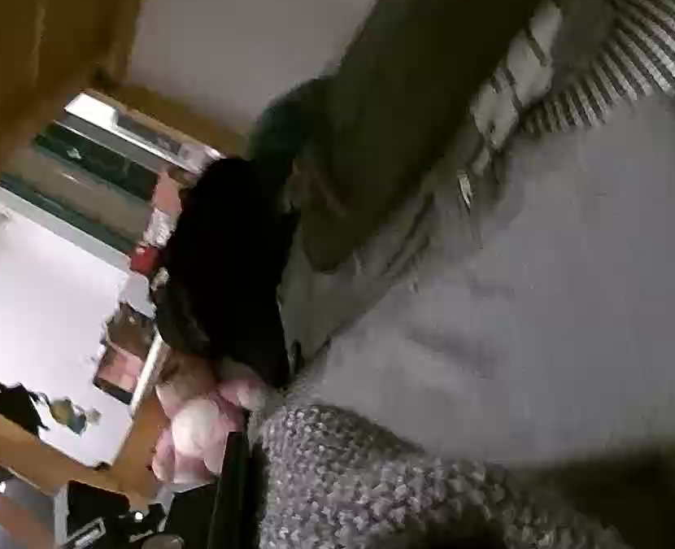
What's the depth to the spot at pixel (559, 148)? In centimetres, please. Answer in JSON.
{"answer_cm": 33.9}
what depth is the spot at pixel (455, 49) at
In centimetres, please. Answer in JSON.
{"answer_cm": 52.0}
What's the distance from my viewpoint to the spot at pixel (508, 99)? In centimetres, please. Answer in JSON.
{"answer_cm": 47.6}
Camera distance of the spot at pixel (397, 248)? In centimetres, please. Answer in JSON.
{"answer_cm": 59.3}
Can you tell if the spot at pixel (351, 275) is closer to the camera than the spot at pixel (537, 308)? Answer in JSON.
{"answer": false}
